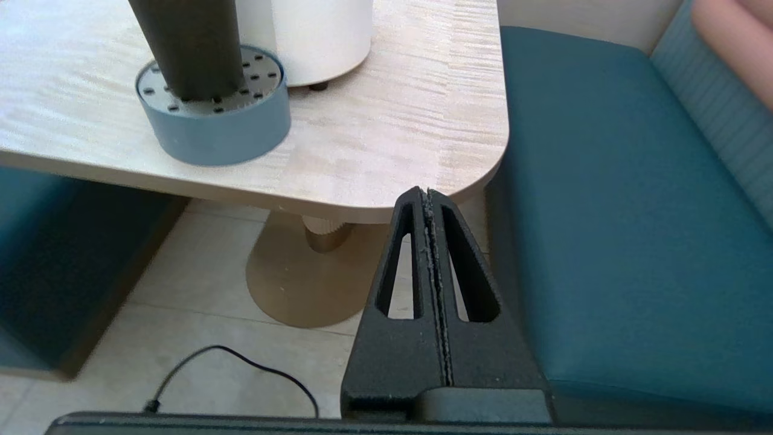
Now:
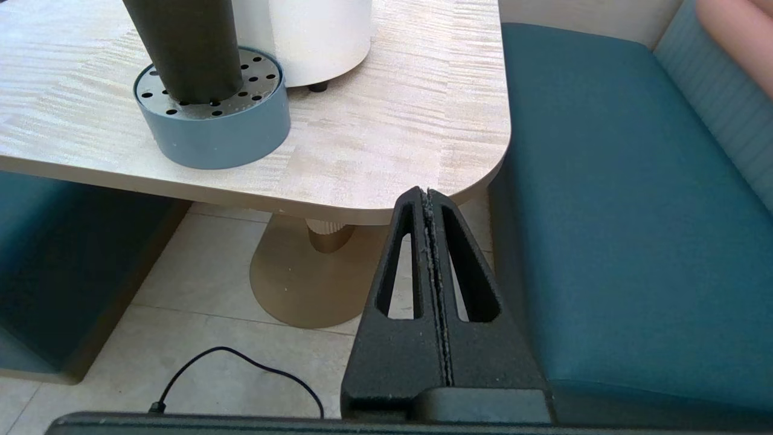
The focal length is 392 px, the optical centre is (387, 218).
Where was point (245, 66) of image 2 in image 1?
[247, 65]
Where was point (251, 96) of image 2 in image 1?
[252, 95]
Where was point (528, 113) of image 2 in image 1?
[525, 116]
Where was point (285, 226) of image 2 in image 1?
[282, 225]
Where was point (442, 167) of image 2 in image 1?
[441, 167]
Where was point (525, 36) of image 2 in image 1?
[523, 39]
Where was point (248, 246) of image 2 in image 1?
[245, 245]
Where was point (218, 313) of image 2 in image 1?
[214, 312]
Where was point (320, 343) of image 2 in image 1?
[316, 343]
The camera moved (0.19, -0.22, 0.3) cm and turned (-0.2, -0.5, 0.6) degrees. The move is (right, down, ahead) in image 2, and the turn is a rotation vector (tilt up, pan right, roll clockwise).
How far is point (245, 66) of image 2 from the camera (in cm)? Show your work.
In image 1: (247, 65)
Lens distortion: small
Without the rotation = (247, 65) rotated by (0.2, 0.5, -0.6) degrees = (249, 65)
Disparity in x = 249 − 245 = 4 px, too small to triangulate
Depth ≈ 35.6 cm
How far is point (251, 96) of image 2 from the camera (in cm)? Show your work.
In image 1: (252, 95)
Lens distortion: small
Without the rotation = (252, 95) rotated by (0.2, 0.5, -0.6) degrees = (254, 95)
Disparity in x = 254 − 251 = 3 px, too small to triangulate
Depth ≈ 32.1 cm
